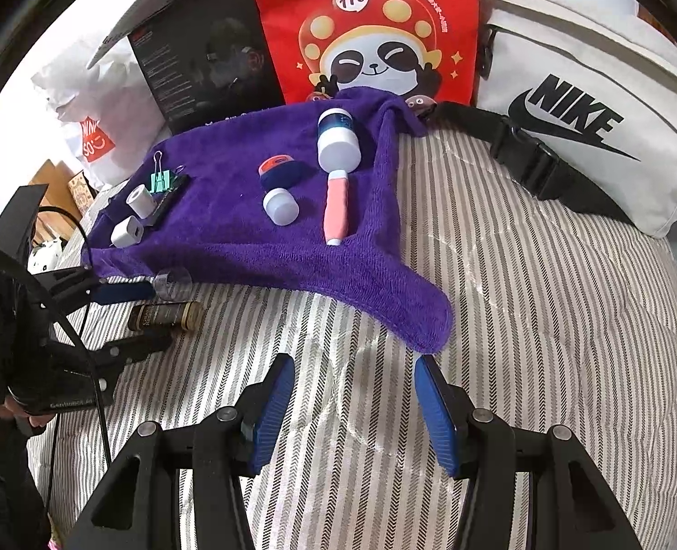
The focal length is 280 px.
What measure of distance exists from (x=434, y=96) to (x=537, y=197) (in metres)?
0.164

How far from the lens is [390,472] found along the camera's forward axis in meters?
0.115

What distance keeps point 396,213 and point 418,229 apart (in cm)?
2.9

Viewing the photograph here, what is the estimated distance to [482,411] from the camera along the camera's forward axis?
7.2cm

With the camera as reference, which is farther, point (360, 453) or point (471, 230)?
point (471, 230)

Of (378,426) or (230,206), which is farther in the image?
(230,206)

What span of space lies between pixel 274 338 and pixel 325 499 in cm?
10.0

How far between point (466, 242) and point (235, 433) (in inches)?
7.06

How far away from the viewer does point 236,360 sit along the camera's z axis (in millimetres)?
166

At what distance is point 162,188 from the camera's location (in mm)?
291

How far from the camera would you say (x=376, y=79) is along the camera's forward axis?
25.3 cm

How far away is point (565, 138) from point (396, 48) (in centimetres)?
19.2

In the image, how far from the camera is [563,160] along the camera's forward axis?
0.164m

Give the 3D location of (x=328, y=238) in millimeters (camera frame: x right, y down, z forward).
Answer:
(-7, -25, 185)

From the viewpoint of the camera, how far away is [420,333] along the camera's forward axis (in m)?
0.141

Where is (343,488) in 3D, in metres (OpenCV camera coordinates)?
(0.001, 0.109, 0.114)

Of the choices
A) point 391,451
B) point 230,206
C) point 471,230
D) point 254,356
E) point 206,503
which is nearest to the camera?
point 206,503

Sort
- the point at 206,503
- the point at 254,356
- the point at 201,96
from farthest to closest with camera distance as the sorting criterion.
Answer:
the point at 201,96 → the point at 254,356 → the point at 206,503

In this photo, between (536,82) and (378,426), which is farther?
(536,82)

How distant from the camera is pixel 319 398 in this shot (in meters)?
0.144

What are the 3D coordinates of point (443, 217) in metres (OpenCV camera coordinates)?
(0.079, -0.044, 0.198)

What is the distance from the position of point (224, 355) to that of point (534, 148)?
287 millimetres

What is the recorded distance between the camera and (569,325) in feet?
0.438
